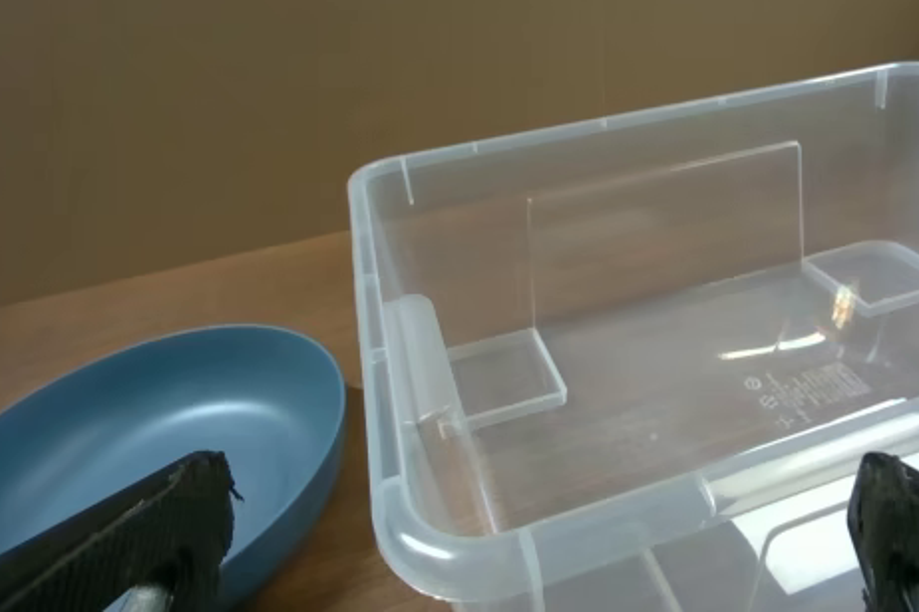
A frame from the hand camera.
Distance the end effector must still advance to come level with the container at x=705, y=295? Tell me briefly.
322 mm forward.
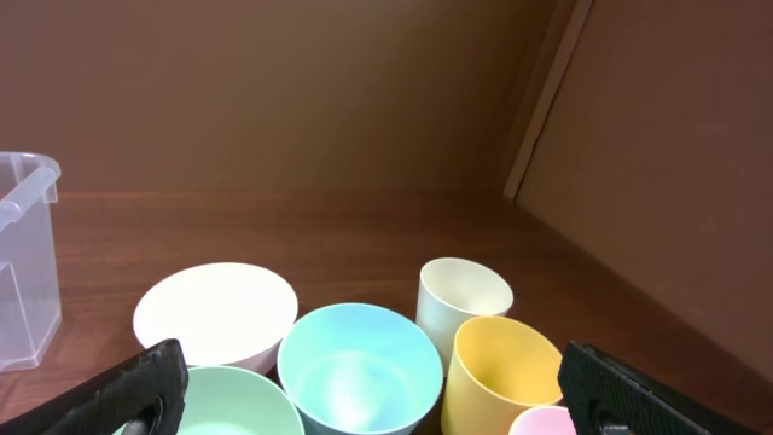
Distance the end effector must still advance to come level with the container at x=30, y=306? Tell me briefly.
150 mm forward.
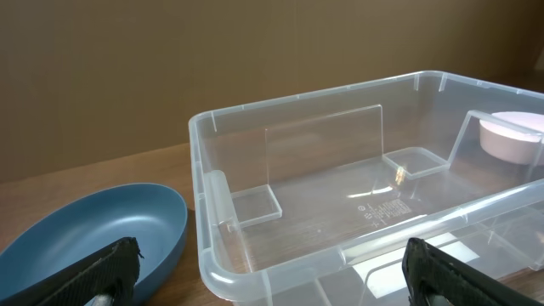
Distance the end effector must still advance to come level with the container at x=341, y=170? Tell me briefly.
322 mm forward.
